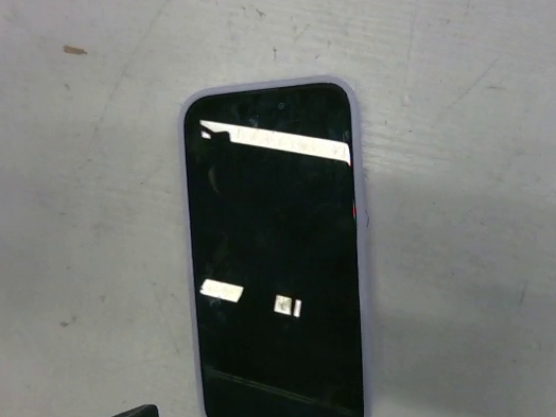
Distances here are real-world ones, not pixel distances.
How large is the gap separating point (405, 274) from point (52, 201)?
158mm

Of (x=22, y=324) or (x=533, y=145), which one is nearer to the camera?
(x=533, y=145)

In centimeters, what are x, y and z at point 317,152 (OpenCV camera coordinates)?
(1.5, -2.2, 16.3)

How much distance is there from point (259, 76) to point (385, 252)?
0.278 feet

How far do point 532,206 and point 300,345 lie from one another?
106 millimetres

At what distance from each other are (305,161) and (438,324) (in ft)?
0.279

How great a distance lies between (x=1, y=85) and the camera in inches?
7.27

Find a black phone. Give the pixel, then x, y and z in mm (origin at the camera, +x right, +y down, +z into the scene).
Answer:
(275, 255), at (-1, 19, 173)

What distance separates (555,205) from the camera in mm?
151

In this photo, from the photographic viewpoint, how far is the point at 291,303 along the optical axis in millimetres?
175

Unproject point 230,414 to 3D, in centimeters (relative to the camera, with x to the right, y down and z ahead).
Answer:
(-2.2, 9.5, 18.9)

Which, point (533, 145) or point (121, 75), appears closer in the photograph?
point (533, 145)

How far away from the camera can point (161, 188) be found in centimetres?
17.9

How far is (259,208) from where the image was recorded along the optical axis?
0.170 metres

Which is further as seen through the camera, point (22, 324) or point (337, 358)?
point (22, 324)

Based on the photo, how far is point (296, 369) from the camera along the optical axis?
0.589ft

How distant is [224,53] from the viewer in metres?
0.164

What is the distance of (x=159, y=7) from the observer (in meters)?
0.166

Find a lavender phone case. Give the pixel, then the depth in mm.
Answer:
(192,233), 178 mm
